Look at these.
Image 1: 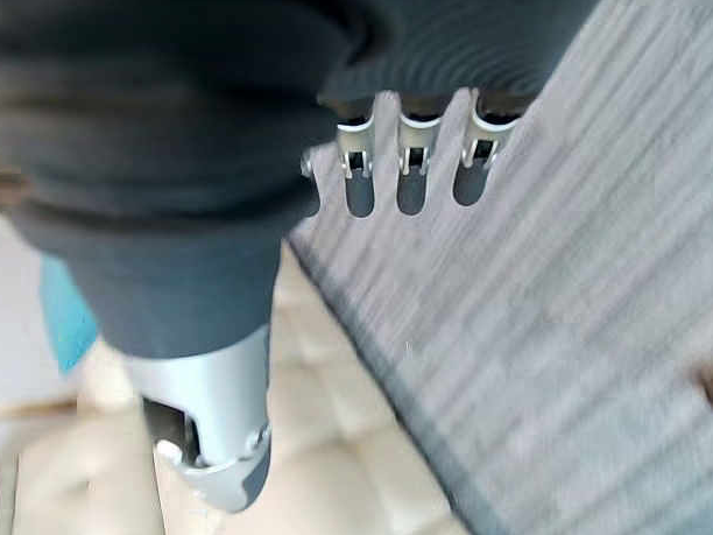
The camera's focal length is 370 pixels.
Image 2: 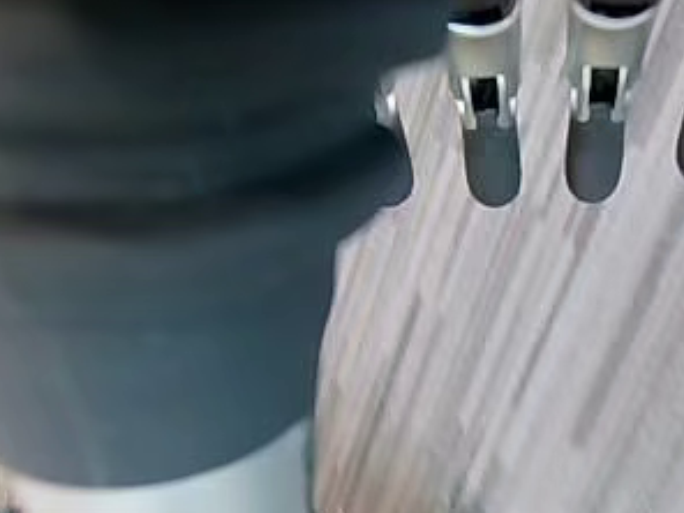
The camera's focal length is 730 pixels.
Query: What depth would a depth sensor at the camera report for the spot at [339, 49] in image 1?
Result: 65mm
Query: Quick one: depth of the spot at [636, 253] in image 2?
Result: 754mm
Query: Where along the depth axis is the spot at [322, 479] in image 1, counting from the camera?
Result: 565mm
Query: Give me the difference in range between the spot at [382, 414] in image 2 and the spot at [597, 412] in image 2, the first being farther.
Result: 279mm
